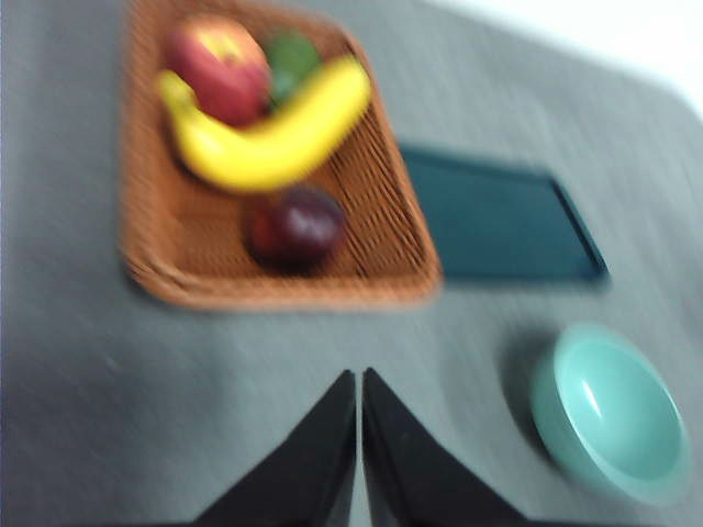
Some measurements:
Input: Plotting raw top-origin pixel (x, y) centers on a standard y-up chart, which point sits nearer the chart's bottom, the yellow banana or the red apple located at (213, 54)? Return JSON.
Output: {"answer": "the red apple"}
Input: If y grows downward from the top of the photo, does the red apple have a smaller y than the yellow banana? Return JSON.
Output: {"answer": "yes"}
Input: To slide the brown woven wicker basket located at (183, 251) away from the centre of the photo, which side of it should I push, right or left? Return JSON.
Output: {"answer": "right"}
